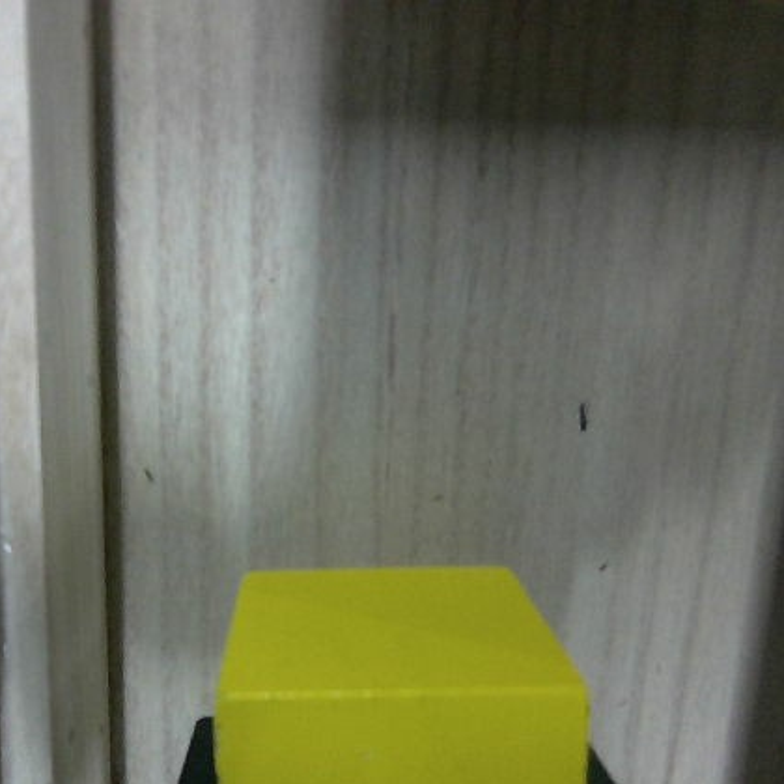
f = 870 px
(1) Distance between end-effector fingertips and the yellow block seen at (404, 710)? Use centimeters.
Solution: 4.9 centimeters.
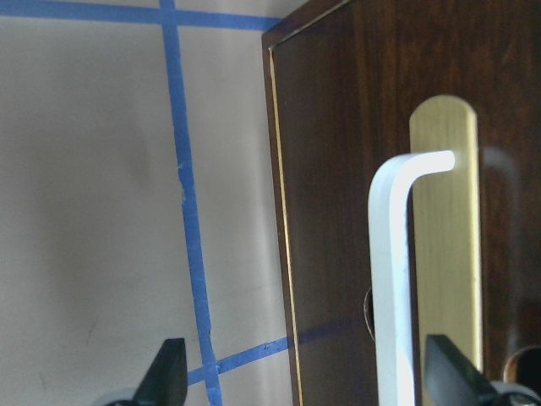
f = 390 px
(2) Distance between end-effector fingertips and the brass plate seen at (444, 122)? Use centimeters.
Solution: 10.4 centimeters.
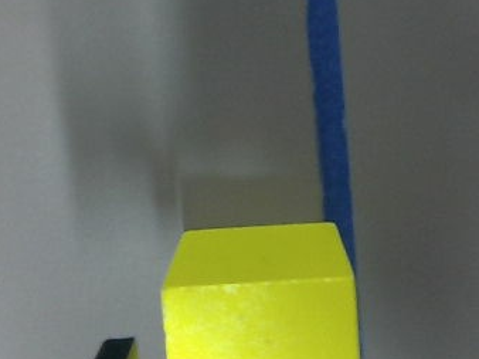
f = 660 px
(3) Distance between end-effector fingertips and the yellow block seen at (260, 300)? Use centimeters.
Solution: 2.2 centimeters.
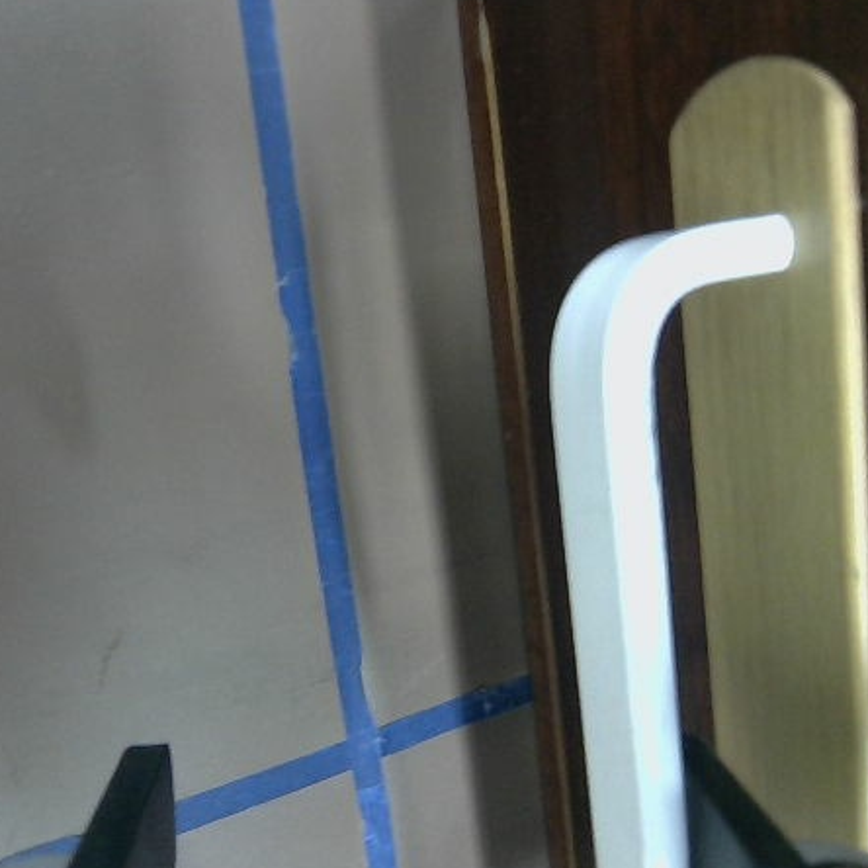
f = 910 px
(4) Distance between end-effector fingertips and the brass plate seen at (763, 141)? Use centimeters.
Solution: 12.8 centimeters.
